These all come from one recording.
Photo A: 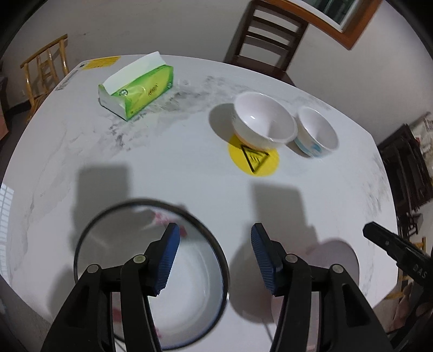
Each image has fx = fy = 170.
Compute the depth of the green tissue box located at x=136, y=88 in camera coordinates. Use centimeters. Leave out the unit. 23.0
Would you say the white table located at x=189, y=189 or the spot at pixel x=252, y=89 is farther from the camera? spot at pixel x=252, y=89
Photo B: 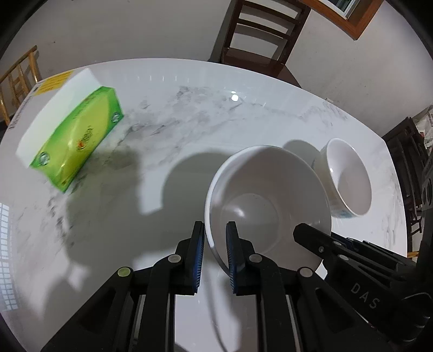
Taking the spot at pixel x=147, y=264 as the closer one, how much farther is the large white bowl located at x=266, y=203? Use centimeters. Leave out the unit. 3.0
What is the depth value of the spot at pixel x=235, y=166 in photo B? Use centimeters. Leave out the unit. 13.4
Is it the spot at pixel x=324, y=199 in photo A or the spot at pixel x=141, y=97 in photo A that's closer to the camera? spot at pixel x=141, y=97 in photo A
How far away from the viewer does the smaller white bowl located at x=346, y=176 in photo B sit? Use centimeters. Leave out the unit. 21.6
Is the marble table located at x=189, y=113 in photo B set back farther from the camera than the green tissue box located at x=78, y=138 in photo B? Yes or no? Yes.
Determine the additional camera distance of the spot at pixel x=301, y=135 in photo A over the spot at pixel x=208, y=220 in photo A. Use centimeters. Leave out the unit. 5.0
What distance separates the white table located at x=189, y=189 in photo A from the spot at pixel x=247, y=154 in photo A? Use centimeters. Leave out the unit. 11.9
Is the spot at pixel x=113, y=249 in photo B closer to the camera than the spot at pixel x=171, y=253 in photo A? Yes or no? No.
